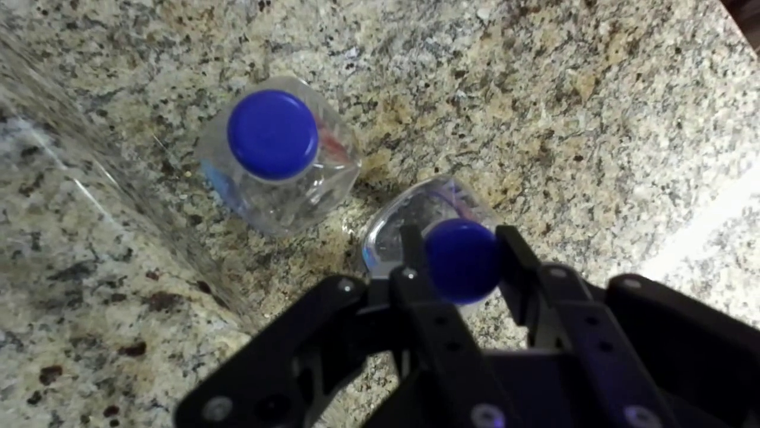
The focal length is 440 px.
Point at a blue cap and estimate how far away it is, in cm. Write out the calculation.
Location: (273, 135)
Opposite edges: (261, 91), (283, 178)
Span in pixels = √((283 - 261)² + (178 - 91)²) = 90 px
True span ≈ 3.0 cm
Distance from the camera = focal length × true span / span in pixels = 440 × 3.0 / 90 = 14.7 cm
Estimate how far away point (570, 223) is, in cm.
35.8
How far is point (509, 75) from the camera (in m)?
0.351
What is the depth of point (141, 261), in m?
0.197
